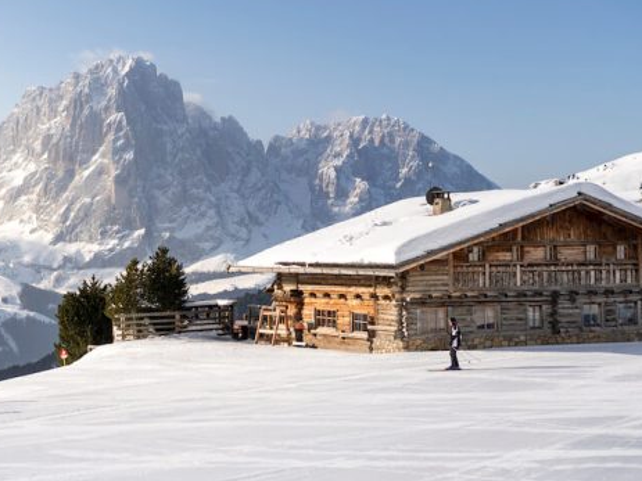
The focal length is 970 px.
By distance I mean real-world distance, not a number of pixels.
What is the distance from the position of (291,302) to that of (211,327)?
4.63m

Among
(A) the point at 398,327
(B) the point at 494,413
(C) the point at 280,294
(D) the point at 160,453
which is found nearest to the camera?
(D) the point at 160,453

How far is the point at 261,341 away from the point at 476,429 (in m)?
22.8

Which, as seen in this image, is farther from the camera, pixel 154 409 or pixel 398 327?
pixel 398 327

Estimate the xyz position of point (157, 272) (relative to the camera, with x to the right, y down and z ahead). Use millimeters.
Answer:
(-7528, 1468, 44752)

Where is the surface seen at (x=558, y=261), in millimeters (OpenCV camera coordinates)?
(9243, 797, 38391)

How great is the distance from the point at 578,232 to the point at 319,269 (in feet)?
34.4

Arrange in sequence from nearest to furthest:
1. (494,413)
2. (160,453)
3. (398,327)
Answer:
1. (160,453)
2. (494,413)
3. (398,327)

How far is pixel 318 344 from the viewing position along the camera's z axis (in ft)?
128

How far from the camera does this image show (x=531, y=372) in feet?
91.6

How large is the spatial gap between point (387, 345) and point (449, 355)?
416 cm

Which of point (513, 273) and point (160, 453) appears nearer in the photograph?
point (160, 453)

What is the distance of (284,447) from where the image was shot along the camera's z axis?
17.1 metres

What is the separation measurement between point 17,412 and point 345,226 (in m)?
23.0

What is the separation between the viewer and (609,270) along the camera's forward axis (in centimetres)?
3956

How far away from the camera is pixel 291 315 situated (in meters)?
40.4

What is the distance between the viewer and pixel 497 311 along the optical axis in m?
36.9

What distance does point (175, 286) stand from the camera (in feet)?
149

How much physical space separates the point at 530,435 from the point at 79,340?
35.0 m

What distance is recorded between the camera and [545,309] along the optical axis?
38.1m

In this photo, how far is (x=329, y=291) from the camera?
128 feet

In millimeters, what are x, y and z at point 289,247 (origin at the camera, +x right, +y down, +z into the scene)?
(-1398, 301, 42619)

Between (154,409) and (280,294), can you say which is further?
(280,294)
